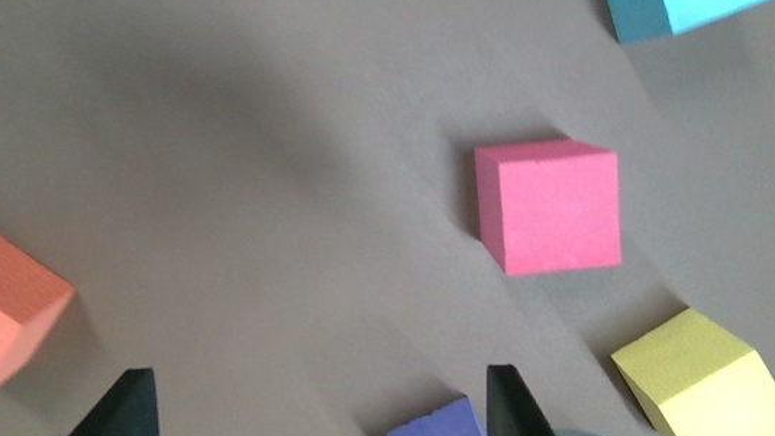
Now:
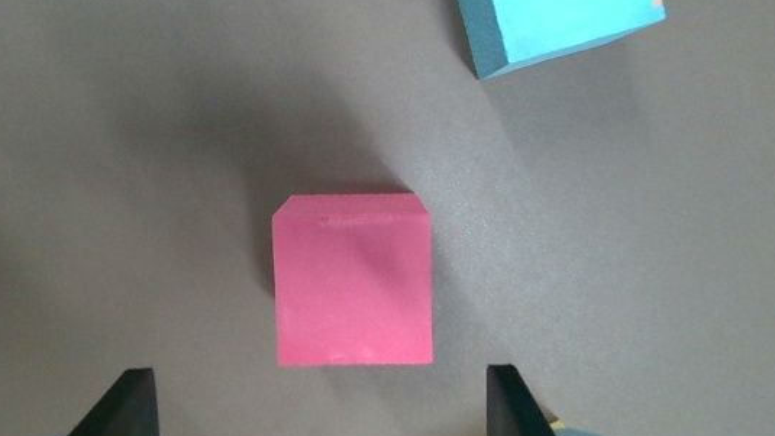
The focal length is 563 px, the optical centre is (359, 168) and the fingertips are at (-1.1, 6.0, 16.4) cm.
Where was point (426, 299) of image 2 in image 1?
[614, 217]
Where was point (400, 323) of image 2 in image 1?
[596, 237]
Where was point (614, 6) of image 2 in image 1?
out of view
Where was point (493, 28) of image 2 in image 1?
[654, 5]
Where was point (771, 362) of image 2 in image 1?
out of view
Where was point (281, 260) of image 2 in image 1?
[507, 196]
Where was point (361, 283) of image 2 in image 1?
[566, 209]
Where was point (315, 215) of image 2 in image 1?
[530, 160]
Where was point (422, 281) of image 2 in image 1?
[610, 205]
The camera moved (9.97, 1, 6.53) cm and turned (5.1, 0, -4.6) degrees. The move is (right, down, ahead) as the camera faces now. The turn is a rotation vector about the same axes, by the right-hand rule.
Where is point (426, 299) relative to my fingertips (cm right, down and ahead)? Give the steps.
Match in image 1: (614, 217)
Lens distortion: small
With the camera's turn undone = (614, 217) rotated by (-5.1, 0, 4.6) degrees = (611, 289)
Parallax in x = 611 - 426 = 185 px
Pixels from centre = 611 - 359 = 252 px
Depth = (focal length * move right - pixels from centre * move ahead) / parallax = (563 * 9.97 - 252 * 6.53) / 185 = (5613.11 - 1645.56) / 185 = 3967.55 / 185 = 21.4 cm
Right of the camera = (x - centre x) * depth / focal length = (426 - 359) * 21.4 / 563 = 2.5 cm
Down from the camera = (y - centre y) * depth / focal length = (299 - 168) * 21.4 / 563 = 5.0 cm
Offset = (right, down, depth) - fingertips = (2.5, 5.0, 21.4) - (-1.1, 6.0, 16.4) = (3.6, -1.0, 5.0) cm
If I closed now, would that point be between the fingertips? no
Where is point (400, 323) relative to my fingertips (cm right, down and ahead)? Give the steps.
Match in image 1: (596, 237)
Lens distortion: small
With the camera's turn undone = (596, 237) rotated by (-5.1, 0, 4.6) degrees = (592, 308)
Parallax in x = 592 - 400 = 192 px
Pixels from centre = 592 - 359 = 233 px
Depth = (focal length * move right - pixels from centre * move ahead) / parallax = (563 * 9.97 - 233 * 6.53) / 192 = (5613.11 - 1521.49) / 192 = 4091.62 / 192 = 21.3 cm
Right of the camera = (x - centre x) * depth / focal length = (400 - 359) * 21.3 / 563 = 1.6 cm
Down from the camera = (y - centre y) * depth / focal length = (323 - 168) * 21.3 / 563 = 5.9 cm
Offset = (right, down, depth) - fingertips = (1.6, 5.9, 21.3) - (-1.1, 6.0, 16.4) = (2.7, -0.1, 4.9) cm
If I closed now, would that point be between the fingertips? no
